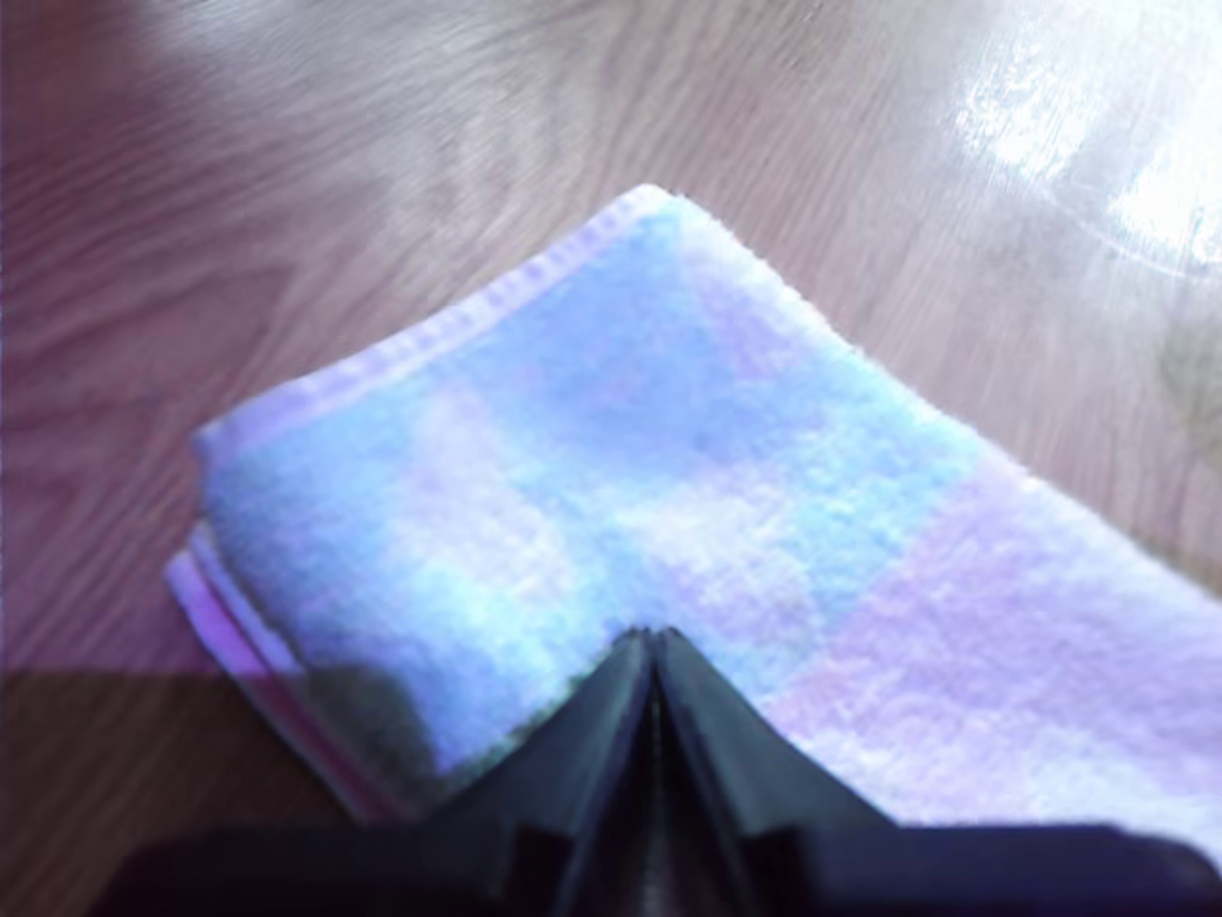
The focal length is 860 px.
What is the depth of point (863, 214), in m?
0.23
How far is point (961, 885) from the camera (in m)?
0.05
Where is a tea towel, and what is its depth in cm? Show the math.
Position in the image: (650, 554)
Opposite edges: (202, 483), (1127, 538)
Span in the image = √((1127 - 202)² + (538 - 483)²) = 927 px
True span ≈ 17.0 cm
Distance from the camera = focal length · true span / span in the image = 860 · 17.0 / 927 = 15.8 cm
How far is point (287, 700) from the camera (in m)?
0.12
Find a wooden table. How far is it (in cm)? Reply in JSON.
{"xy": [289, 172], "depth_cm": 18.6}
